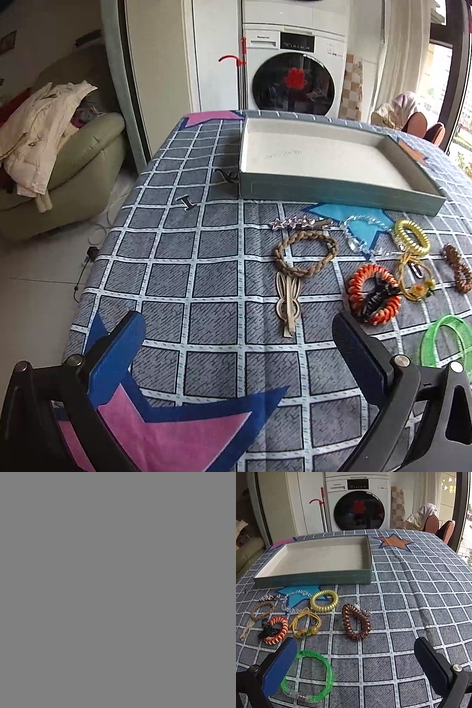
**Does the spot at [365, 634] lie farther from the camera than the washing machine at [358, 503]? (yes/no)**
no

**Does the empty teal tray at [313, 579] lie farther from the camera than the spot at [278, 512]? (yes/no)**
no

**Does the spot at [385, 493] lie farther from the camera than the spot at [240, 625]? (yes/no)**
yes

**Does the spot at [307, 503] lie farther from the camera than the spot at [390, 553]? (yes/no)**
yes

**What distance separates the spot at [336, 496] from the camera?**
The distance between the camera and the spot at [336, 496] comes out to 1093 millimeters.

